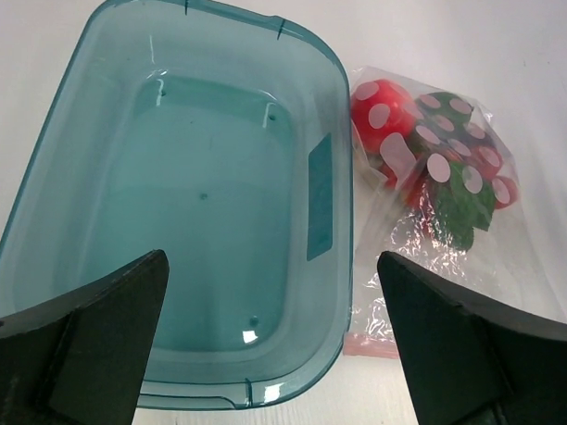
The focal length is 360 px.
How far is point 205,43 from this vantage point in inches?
15.39

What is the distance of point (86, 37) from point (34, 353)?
324mm

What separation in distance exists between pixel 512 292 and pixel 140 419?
0.42 m

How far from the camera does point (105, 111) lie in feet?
1.17

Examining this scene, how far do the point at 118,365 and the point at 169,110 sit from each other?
346 millimetres

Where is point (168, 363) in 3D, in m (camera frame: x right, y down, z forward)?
(-0.097, 0.127, 0.301)

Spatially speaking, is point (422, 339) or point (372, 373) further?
point (372, 373)

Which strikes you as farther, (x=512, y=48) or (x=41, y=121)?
(x=512, y=48)

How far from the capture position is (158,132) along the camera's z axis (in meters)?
0.39

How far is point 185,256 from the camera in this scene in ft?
1.13

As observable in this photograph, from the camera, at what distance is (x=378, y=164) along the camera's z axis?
371mm

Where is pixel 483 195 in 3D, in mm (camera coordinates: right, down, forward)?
(185, -15, 334)

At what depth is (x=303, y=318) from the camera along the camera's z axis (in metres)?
0.33

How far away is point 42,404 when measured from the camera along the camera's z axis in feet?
0.23

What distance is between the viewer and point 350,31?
528 mm

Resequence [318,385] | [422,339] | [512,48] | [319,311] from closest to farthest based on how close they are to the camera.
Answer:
[422,339] → [319,311] → [318,385] → [512,48]

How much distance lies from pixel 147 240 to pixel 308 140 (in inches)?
8.14

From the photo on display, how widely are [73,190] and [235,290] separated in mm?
171

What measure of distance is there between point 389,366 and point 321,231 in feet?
0.51

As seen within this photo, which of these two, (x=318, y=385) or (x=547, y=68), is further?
(x=547, y=68)

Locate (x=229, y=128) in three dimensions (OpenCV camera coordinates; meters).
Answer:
(-0.062, -0.096, 0.412)

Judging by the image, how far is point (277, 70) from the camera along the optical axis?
0.41 m

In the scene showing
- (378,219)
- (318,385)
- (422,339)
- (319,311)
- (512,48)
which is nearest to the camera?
(422,339)
